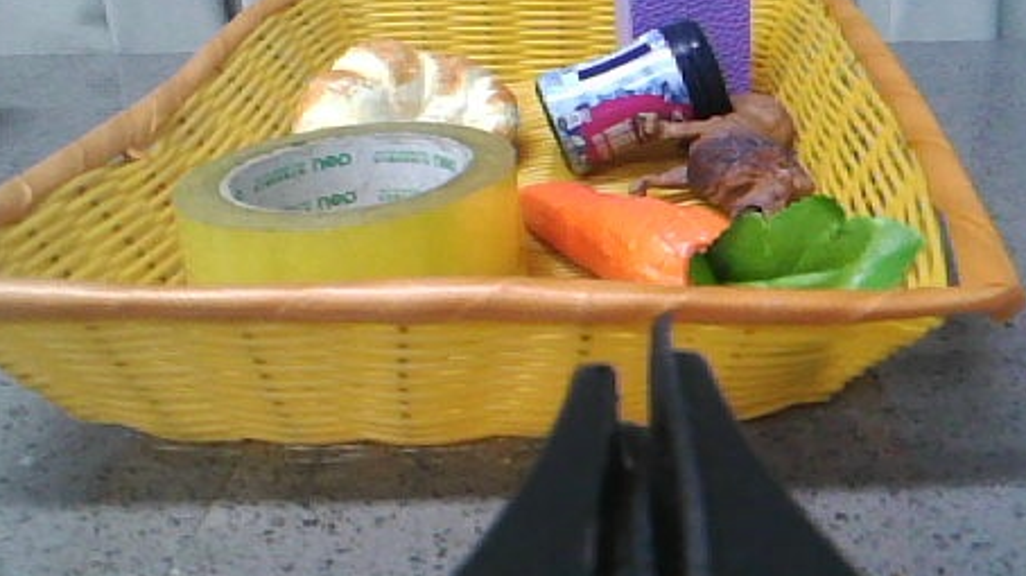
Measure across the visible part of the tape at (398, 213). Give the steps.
Physical size ~ 10.4 cm
Edge pixels: (175, 209), (516, 196)
Size in pixels = sqrt((516 - 175)**2 + (209 - 196)**2) = 341 px
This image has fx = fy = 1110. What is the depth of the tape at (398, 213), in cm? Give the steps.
Depth = focal length * physical size / size in pixels = 1110 * 10.4 / 341 = 33.9 cm
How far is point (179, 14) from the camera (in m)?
0.780
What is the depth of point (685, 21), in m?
0.502
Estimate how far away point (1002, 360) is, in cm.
35.4
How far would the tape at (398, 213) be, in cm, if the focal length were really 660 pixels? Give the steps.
Depth = focal length * physical size / size in pixels = 660 * 10.4 / 341 = 20.1 cm
